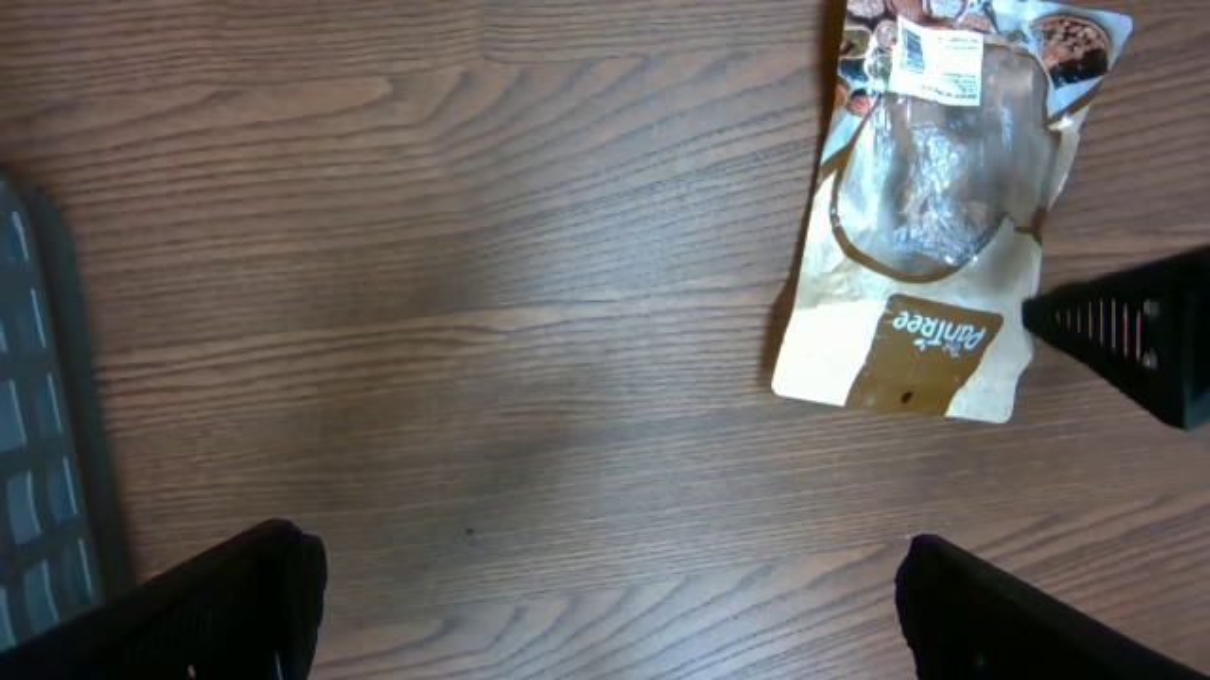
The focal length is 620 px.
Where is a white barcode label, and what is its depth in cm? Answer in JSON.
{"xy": [938, 55], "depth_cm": 32.8}
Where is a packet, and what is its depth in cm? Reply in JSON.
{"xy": [972, 74], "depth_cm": 32.7}
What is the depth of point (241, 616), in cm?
8.0
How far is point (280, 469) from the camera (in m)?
0.316
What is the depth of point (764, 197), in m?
0.333
